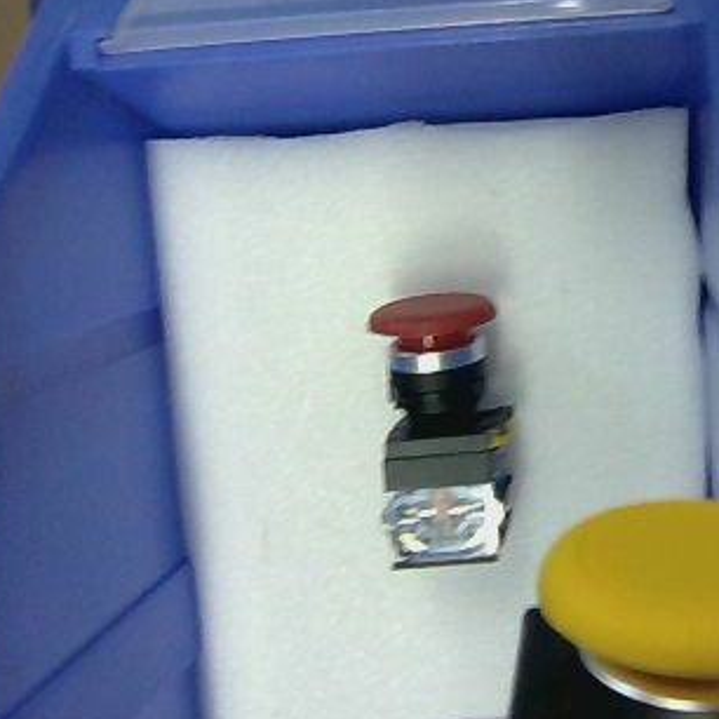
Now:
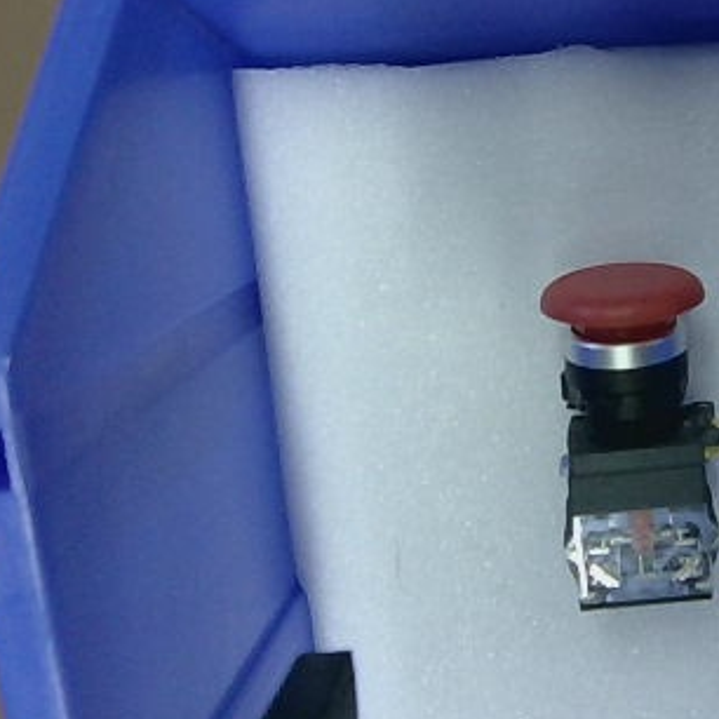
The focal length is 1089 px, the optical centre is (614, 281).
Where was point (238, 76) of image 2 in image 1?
[148, 145]
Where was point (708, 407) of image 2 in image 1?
[508, 410]
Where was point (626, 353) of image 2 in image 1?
[429, 360]
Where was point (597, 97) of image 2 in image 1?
[426, 162]
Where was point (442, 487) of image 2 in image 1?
[304, 475]
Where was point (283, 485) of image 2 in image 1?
[176, 471]
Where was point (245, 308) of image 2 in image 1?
[147, 328]
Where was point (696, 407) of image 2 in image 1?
[500, 410]
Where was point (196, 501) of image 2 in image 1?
[88, 467]
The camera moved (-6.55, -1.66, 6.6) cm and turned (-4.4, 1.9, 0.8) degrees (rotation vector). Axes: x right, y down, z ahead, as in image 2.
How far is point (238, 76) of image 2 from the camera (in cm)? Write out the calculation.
Same point in image 1: (148, 145)
Lens distortion: small
Without the rotation = (148, 145) rotated by (4.4, -1.9, -0.8) degrees = (96, 63)
Shift in x = 96 - 238 = -142 px
Pixels from centre = 96 - 614 = -518 px
Depth = (focal length · move right - pixels from centre · move ahead) / shift = (1089 · (-6.55) - (-518) · 6.6) / (-142) = (-7132.95 - (-3418.8)) / (-142) = -3714.15 / (-142) = 26.2 cm
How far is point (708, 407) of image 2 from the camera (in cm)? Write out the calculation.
Same point in image 1: (508, 410)
Lens distortion: small
Without the rotation = (508, 410) rotated by (4.4, -1.9, -0.8) degrees = (473, 328)
Shift in x = 473 - 708 = -235 px
Pixels from centre = 473 - 614 = -141 px
Depth = (focal length · move right - pixels from centre · move ahead) / shift = (1089 · (-6.55) - (-141) · 6.6) / (-235) = (-7132.95 - (-930.6)) / (-235) = -6202.35 / (-235) = 26.4 cm
